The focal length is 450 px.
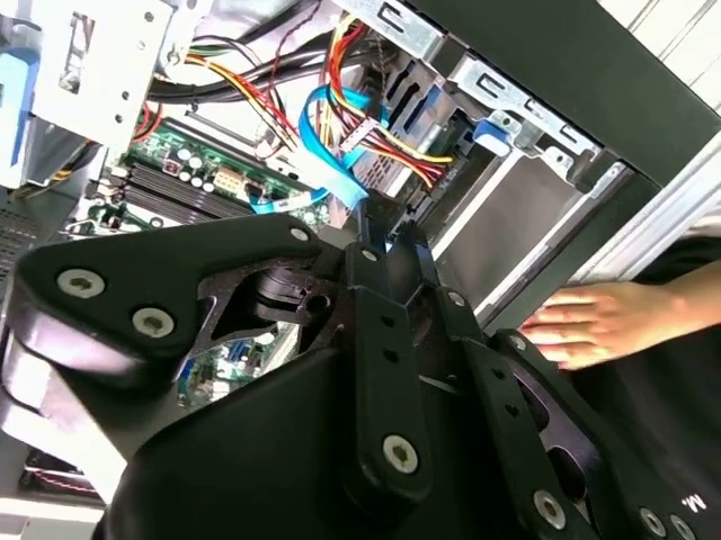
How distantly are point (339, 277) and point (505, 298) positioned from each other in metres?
0.16

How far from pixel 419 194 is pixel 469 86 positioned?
6.0 centimetres

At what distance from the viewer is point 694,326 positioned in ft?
1.60

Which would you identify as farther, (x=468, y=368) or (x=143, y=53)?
(x=143, y=53)

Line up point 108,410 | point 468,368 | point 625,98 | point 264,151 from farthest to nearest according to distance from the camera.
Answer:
point 264,151 → point 625,98 → point 468,368 → point 108,410

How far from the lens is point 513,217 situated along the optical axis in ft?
0.94

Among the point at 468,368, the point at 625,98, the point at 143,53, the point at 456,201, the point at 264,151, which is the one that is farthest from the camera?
the point at 264,151

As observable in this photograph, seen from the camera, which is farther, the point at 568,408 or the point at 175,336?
the point at 568,408

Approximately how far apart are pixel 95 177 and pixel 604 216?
1.148ft

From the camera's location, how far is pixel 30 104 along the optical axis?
16.4 centimetres

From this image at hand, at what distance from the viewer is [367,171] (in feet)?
0.87

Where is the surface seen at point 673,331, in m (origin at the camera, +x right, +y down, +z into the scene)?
(0.344, 0.068, 0.481)

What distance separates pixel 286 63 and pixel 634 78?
17.7 centimetres

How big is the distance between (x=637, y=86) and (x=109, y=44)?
201 millimetres

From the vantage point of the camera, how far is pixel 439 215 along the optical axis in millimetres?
229

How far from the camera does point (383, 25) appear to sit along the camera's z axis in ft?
0.52

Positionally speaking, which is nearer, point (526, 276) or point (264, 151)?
point (526, 276)

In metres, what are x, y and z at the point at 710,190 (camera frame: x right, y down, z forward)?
(0.349, -0.077, 0.437)

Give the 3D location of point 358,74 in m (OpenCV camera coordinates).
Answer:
(0.001, -0.131, 0.300)

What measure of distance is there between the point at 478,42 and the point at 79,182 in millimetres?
319

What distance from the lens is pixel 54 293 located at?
65mm

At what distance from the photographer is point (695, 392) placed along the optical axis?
60.8 cm

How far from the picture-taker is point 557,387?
0.11 metres
